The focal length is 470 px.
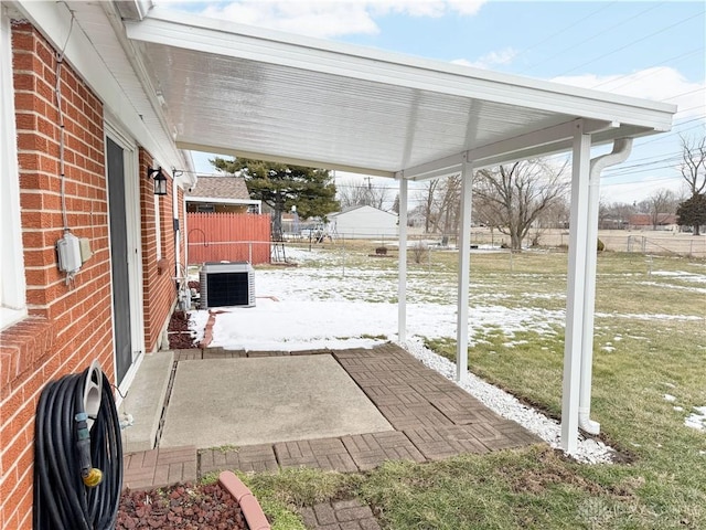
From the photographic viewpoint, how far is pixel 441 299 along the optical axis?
33.7 feet

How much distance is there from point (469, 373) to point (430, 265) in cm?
1160

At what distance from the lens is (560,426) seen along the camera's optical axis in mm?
3564

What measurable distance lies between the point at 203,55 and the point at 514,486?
2.99m

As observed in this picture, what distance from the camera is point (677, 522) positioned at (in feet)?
8.38

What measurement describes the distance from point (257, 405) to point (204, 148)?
3.59 metres

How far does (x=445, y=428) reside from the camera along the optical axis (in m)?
3.60

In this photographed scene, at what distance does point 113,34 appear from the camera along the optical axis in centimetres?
230

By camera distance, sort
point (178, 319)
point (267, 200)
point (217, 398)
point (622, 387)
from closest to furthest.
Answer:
point (217, 398) < point (622, 387) < point (178, 319) < point (267, 200)

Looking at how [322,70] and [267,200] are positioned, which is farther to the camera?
[267,200]

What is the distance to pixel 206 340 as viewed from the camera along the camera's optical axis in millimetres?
5957

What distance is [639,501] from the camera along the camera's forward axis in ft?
8.95

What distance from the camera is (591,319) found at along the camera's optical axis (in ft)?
11.5

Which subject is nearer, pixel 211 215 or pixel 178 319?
pixel 178 319

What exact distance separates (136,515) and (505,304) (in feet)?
27.9

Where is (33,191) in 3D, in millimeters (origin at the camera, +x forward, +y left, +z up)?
(1775, 1208, 277)

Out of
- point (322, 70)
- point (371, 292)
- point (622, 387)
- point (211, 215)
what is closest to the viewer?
point (322, 70)

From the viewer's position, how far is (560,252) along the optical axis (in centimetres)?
2464

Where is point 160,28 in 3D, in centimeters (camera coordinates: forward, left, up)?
(213, 87, 107)

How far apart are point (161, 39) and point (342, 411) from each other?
116 inches

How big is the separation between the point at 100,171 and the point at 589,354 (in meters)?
3.69

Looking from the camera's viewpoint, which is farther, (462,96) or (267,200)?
(267,200)

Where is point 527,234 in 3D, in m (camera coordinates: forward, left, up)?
(30.31, -11.29, 1.96)
